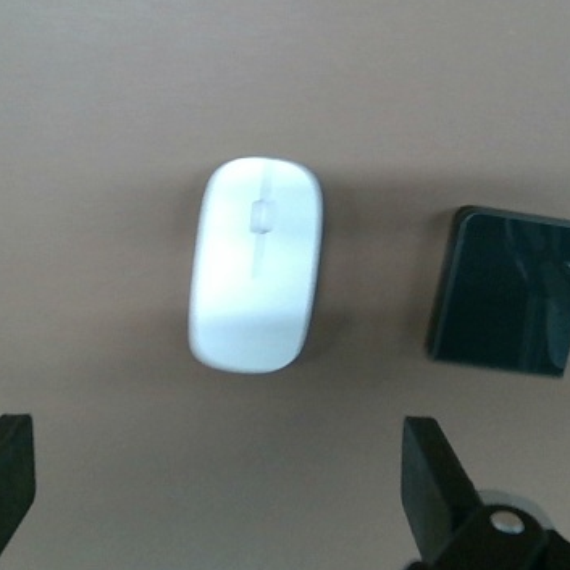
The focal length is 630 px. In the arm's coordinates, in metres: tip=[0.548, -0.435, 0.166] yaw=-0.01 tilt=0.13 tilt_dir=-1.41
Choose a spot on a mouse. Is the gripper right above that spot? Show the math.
Mouse: at (259, 234)
Going straight down, the gripper lands at: (230, 253)
Offset right in the picture ≈ 0.014 m
Offset up in the picture ≈ 0.010 m
Picture right, in the arm's axes = (cos(yaw), sin(yaw)) = (cos(-0.01), sin(-0.01)) = (1.000, -0.010)
Picture up, in the arm's axes = (-sin(yaw), cos(yaw)) = (0.010, 1.000)
Move = offset right * picture right + offset up * picture up = 0.014 * (1.000, -0.010) + 0.010 * (0.010, 1.000) = (0.014, 0.010) m
Target = tip + move = (0.548, -0.435) + (0.014, 0.010) = (0.562, -0.425) m
Distance to move = sqrt(0.014^2 + 0.010^2) = 0.017 m
Lined up (within 0.02 m)? 0.017 < 0.02, so yes
